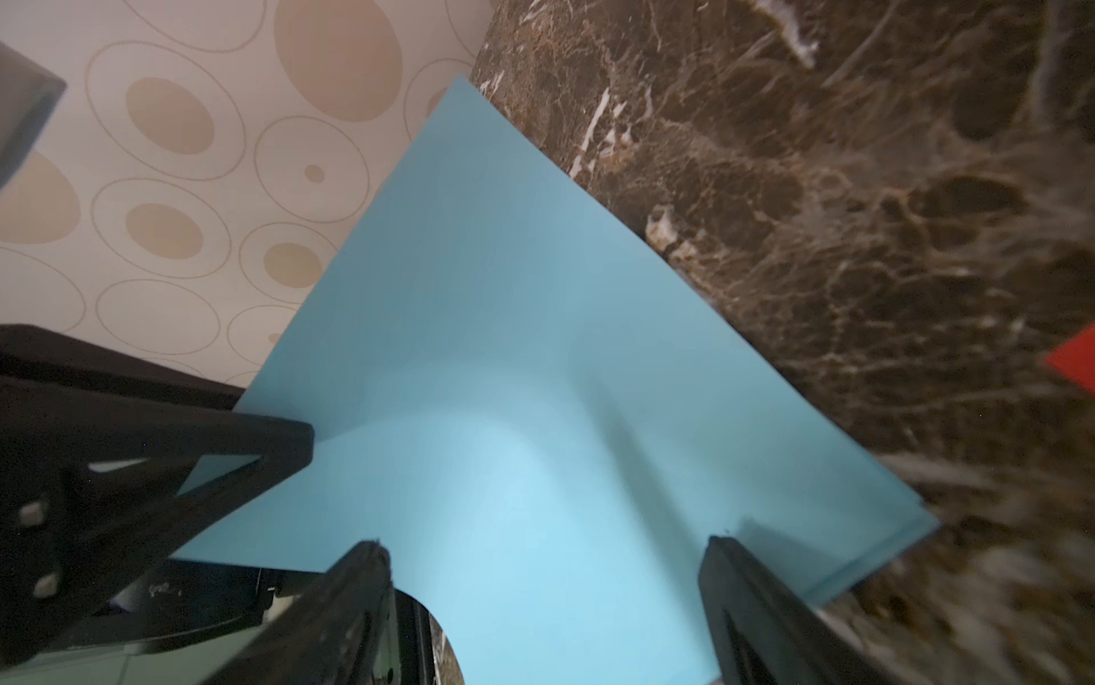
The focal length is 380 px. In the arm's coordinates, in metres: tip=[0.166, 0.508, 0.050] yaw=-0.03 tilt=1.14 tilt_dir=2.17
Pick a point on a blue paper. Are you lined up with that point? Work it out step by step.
Blue paper: pixel (553, 424)
Going straight down, the gripper lands at: (641, 549)
Gap right in the image ≈ -0.037 m
Gap up in the image ≈ 0.039 m
Image right, in the arm's axes = (cos(yaw), sin(yaw)) = (cos(-0.03), sin(-0.03)) = (1.000, -0.030)
Image up, in the arm's axes = (-sin(yaw), cos(yaw)) = (0.030, 1.000)
Move = gap right · image right + gap up · image up = -0.037 · (1.000, -0.030) + 0.039 · (0.030, 1.000) = (-0.036, 0.040) m
Goal = tip + move = (0.166, 0.508) + (-0.036, 0.040) = (0.130, 0.548) m
Distance to move = √((-0.036)² + 0.040²) = 0.054 m
Lined up (within 0.02 m)? 0.054 ≥ 0.02, so no
